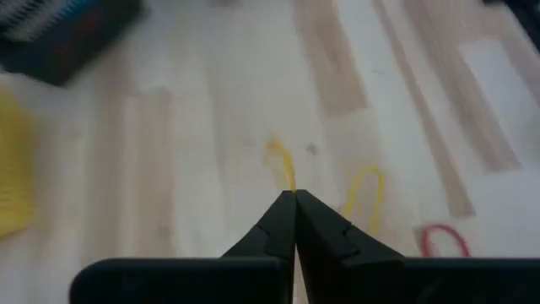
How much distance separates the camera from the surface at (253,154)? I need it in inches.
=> It's 9.1 inches away.
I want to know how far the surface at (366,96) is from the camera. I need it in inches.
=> I'd say 9.2 inches.
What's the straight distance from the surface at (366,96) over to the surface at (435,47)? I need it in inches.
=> Around 3.0 inches, point to point.
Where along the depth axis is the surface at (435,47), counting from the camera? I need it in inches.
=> Approximately 9.4 inches.
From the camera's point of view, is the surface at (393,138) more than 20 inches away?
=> no
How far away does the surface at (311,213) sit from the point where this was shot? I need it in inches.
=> I'd estimate 3.3 inches.
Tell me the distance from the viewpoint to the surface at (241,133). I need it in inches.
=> Around 9.4 inches.
